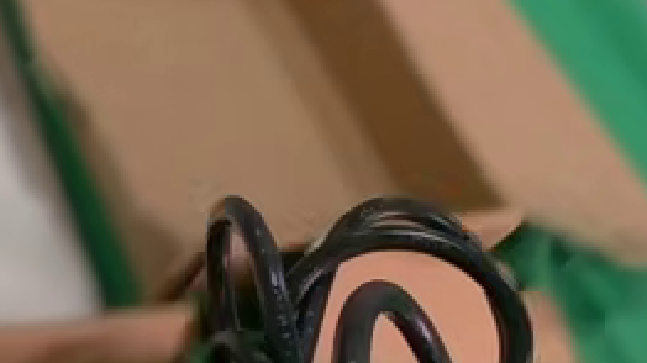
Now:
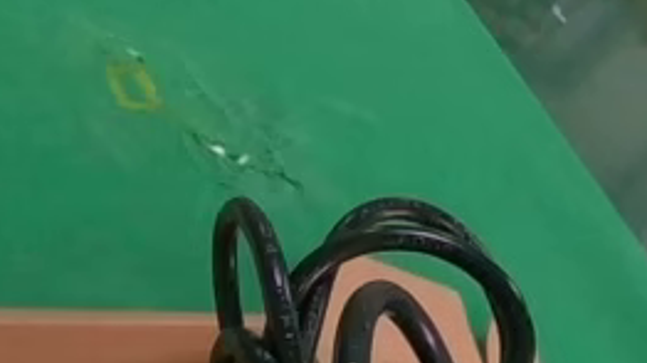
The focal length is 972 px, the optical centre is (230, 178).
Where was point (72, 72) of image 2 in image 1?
out of view
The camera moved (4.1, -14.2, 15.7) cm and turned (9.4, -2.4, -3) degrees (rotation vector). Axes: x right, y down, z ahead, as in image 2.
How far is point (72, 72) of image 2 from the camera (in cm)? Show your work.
Match in image 1: out of view, so can't triangulate
Depth ≈ 54.3 cm
